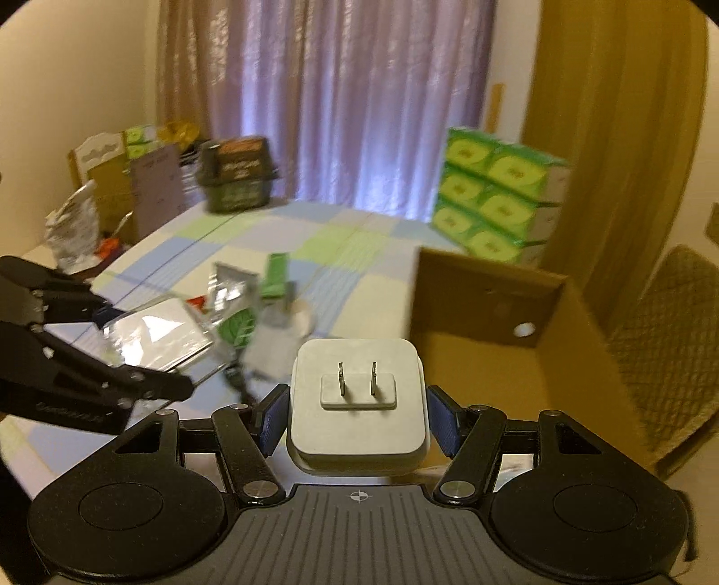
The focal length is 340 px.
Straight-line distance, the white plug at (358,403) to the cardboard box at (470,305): 34.7 cm.
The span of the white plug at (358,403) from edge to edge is 5.1 cm.
